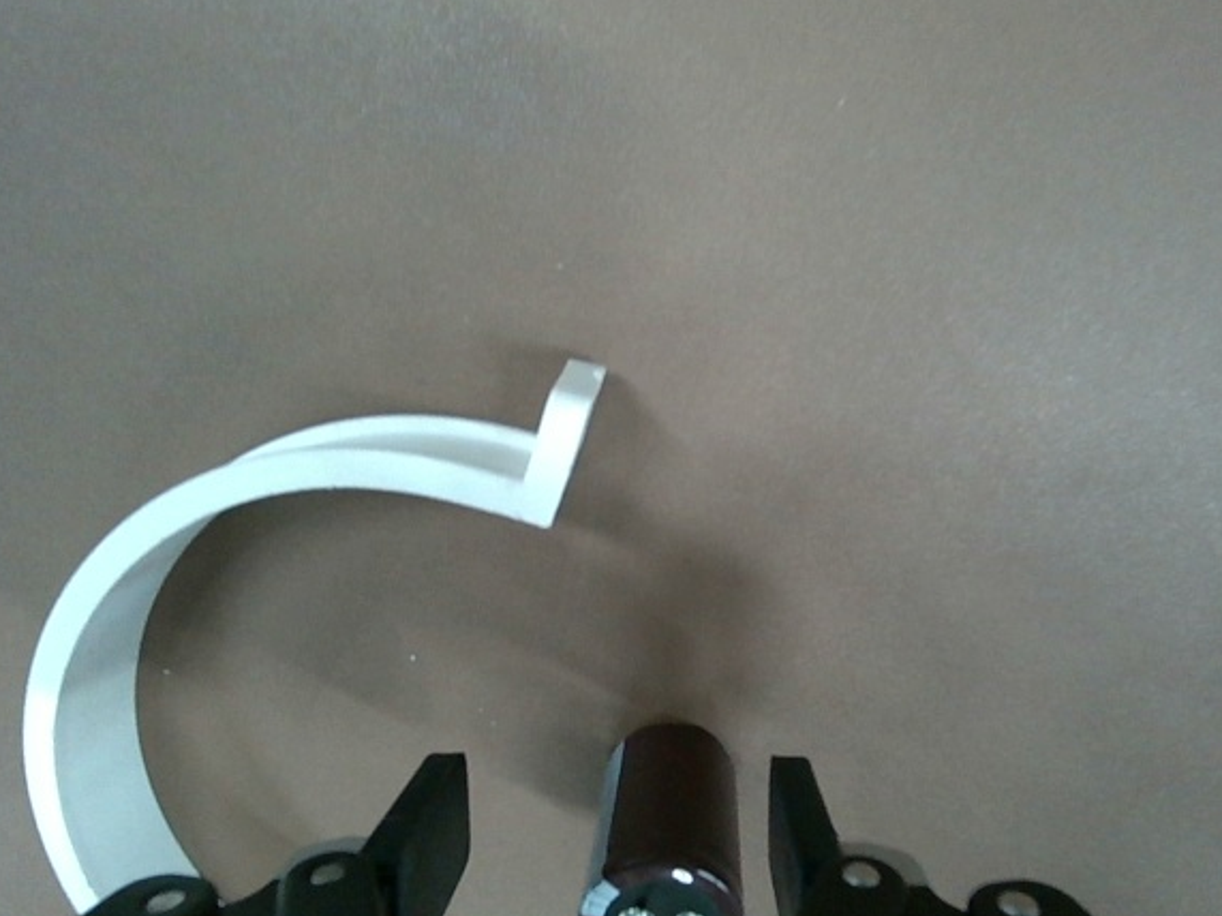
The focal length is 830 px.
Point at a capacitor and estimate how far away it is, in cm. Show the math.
Pixel: (666, 857)
Edge pixels: (593, 856), (739, 856)
Size in the image = 739 - 593 = 146 px
Actual size ≈ 2.6 cm
Distance from the camera = focal length * actual size / size in the image = 830 * 2.6 / 146 = 14.8 cm
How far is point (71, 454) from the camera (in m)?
0.170
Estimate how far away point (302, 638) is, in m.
0.180
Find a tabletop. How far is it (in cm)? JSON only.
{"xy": [1004, 311], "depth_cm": 15.1}
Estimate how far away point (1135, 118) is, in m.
0.141
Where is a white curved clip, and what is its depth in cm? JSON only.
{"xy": [148, 551], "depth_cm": 14.8}
